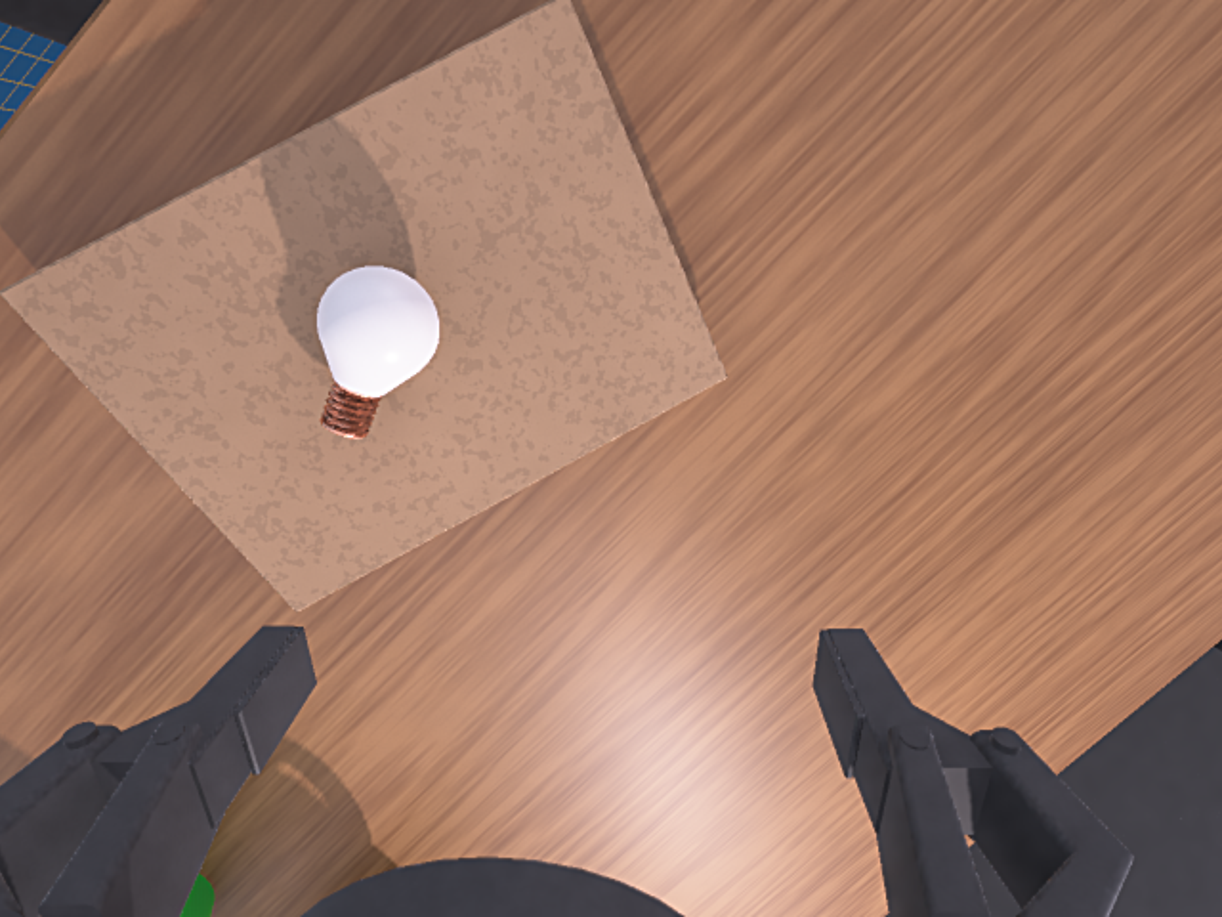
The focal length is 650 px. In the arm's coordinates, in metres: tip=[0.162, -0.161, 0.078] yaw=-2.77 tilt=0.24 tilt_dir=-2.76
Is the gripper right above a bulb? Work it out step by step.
Bulb: pixel (373, 342)
Spot straight below the gripper: (525, 481)
Offset right in the image ≈ -0.038 m
Offset up in the image ≈ 0.058 m
Image right, in the arm's axes = (cos(yaw), sin(yaw)) = (cos(-2.77), sin(-2.77)) = (-0.932, -0.363)
Image up, in the arm's axes = (-sin(yaw), cos(yaw)) = (0.363, -0.932)
Move = offset right × image right + offset up × image up = -0.038 × (-0.932, -0.363) + 0.058 × (0.363, -0.932) = (0.056, -0.040) m
New position = tip + move = (0.162, -0.161) + (0.056, -0.040) = (0.218, -0.201) m
Distance to move = √(0.056² + (-0.040)²) = 0.069 m
Lined up (within 0.02 m)? 0.069 ≥ 0.02, so no
